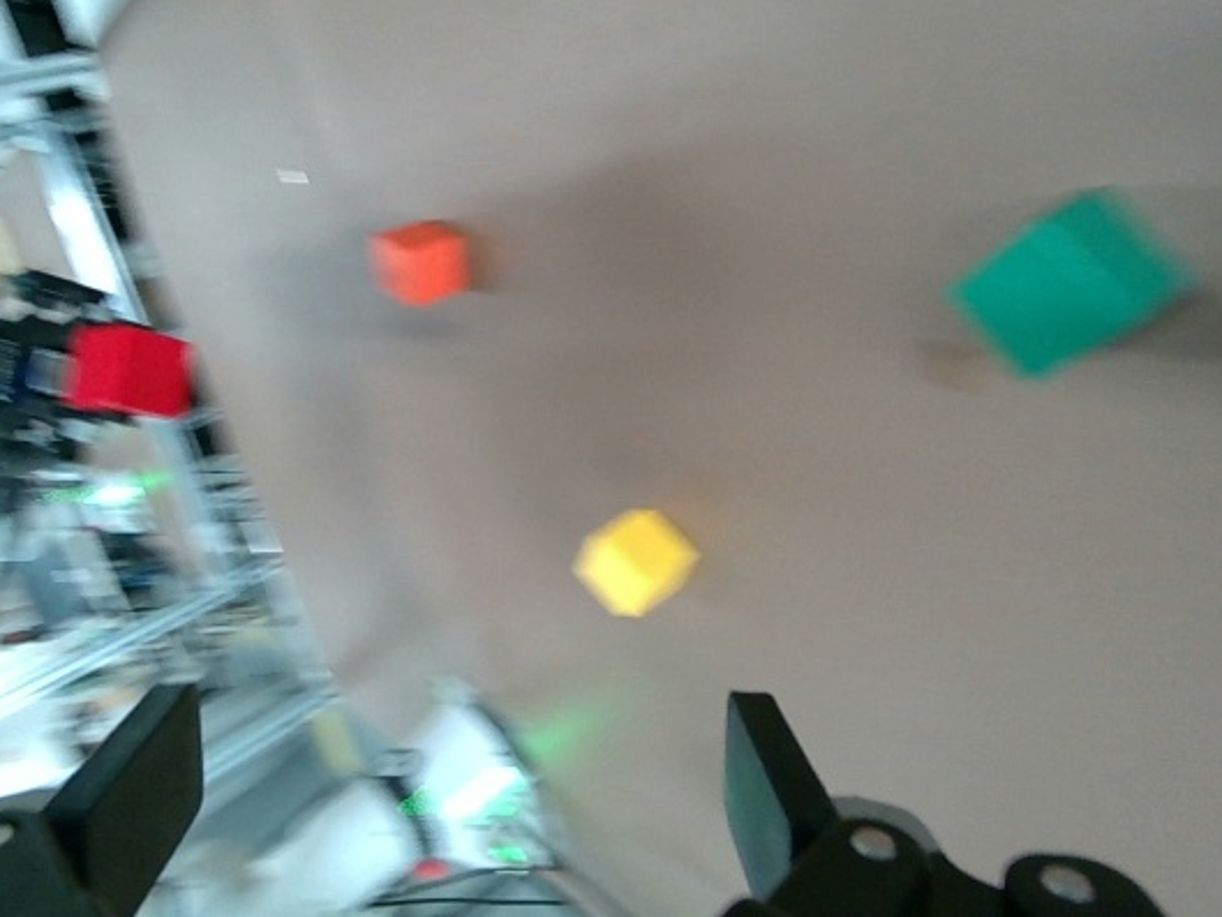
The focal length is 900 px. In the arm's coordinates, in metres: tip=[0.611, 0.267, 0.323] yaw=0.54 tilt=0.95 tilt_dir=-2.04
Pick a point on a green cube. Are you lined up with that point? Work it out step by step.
Green cube: at (1086, 276)
Spot straight below the gripper: (1084, 274)
Error right in the image ≈ 0.001 m
Error up in the image ≈ 0.000 m
Image right, in the arm's axes = (cos(yaw), sin(yaw)) = (cos(0.54), sin(0.54)) = (0.858, 0.514)
Image up, in the arm's axes = (-sin(yaw), cos(yaw)) = (-0.514, 0.858)
Move = error right · image right + error up · image up = 0.001 · (0.858, 0.514) + 0.000 · (-0.514, 0.858) = (0.001, 0.001) m
New position = tip + move = (0.611, 0.267) + (0.001, 0.001) = (0.612, 0.268) m
Length of the move = √(0.001² + 0.001²) = 0.001 m
Lined up (within 0.02 m)? 0.001 < 0.02, so yes
